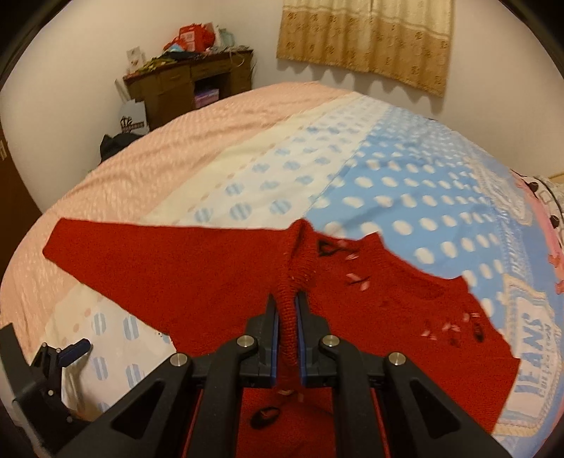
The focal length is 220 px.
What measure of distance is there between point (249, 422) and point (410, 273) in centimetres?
24.2

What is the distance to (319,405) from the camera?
0.149 meters

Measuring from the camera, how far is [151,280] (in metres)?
0.222

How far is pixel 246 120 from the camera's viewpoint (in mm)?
496

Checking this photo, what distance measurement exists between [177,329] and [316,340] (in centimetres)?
17.2

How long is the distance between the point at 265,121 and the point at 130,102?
164.9 cm

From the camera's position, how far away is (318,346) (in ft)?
0.242

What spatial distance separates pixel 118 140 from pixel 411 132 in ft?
6.223

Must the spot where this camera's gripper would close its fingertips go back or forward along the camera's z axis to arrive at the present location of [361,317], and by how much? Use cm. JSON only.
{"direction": "forward", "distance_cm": 7.5}

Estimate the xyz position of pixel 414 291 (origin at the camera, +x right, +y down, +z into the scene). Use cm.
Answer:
(15.5, 5.8, 22.1)

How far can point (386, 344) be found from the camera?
0.604 ft

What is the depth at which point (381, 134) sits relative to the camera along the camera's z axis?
0.513 m

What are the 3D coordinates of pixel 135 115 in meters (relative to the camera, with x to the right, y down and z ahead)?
(-1.253, -1.070, 1.266)

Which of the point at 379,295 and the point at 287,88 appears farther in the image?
the point at 287,88

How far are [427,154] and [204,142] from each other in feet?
1.905

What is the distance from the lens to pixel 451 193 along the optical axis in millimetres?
361

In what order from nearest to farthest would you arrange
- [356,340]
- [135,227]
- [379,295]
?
[356,340] → [379,295] → [135,227]

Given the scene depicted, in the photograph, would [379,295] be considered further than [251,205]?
No

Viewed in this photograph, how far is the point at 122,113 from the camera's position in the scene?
4.023 ft

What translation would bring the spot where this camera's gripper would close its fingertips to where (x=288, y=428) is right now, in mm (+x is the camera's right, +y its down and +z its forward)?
(2, 125, 7)

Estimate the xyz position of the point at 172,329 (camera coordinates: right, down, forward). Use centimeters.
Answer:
(-11.5, 8.9, 18.7)

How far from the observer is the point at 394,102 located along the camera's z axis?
139.0 cm

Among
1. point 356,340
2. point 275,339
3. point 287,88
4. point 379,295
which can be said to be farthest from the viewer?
point 287,88

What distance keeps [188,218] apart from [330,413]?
11.74 inches

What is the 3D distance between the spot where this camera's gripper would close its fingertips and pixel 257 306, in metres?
0.089

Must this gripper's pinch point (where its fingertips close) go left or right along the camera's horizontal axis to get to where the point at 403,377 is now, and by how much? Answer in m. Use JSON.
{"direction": "right", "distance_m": 0.037}

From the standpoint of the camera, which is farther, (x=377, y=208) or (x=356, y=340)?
(x=377, y=208)
